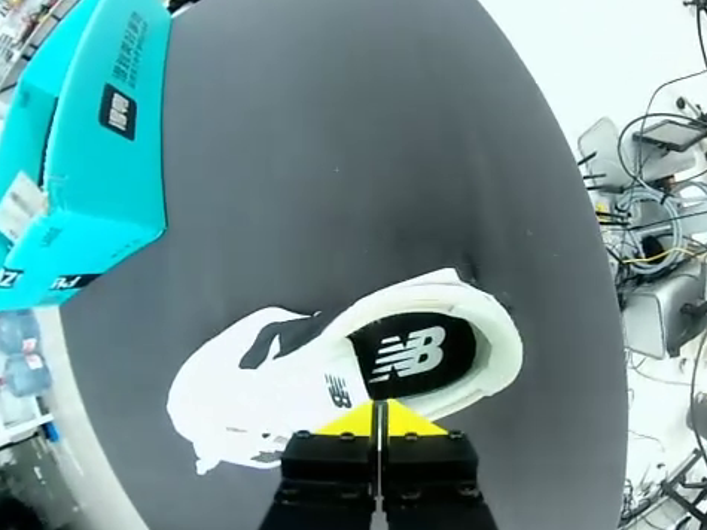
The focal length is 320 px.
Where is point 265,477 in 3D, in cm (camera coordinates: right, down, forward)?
(-9.7, 21.6, 26.1)

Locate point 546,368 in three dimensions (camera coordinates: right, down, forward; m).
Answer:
(0.172, 0.091, 0.230)

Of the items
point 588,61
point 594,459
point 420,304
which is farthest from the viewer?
point 588,61

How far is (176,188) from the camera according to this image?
0.292 metres

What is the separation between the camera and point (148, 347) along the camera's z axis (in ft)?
0.946

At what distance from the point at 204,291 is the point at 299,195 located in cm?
12.9

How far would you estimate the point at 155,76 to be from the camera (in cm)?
29.0

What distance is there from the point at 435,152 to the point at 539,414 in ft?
0.848

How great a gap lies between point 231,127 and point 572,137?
1190 millimetres

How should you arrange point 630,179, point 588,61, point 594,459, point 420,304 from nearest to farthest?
point 420,304
point 594,459
point 630,179
point 588,61

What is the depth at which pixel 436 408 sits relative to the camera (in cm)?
17.4

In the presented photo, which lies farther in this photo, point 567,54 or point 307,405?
point 567,54

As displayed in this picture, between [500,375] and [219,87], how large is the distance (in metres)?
0.381

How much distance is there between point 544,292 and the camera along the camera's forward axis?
235mm

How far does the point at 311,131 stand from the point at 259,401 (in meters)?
0.230

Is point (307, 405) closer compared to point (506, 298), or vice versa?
point (307, 405)

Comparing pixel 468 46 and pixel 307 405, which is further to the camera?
pixel 468 46

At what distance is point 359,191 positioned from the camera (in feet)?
0.862

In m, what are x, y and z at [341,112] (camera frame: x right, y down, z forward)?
(-0.013, -0.143, 0.270)

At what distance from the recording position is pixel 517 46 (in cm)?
98.3

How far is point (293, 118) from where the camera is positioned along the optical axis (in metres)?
0.276

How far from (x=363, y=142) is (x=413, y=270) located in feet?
0.399

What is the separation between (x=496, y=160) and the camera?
24.8 centimetres
